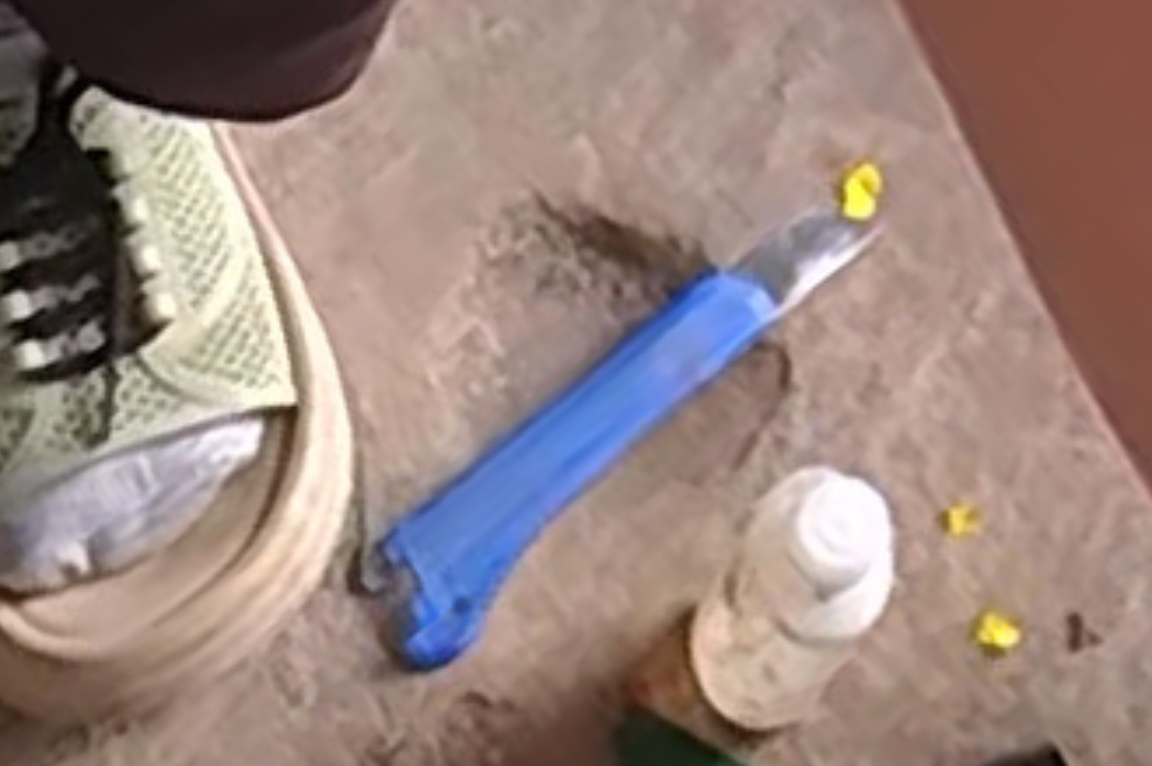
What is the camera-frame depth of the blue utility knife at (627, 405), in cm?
58.7
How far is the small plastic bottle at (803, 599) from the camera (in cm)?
52.3
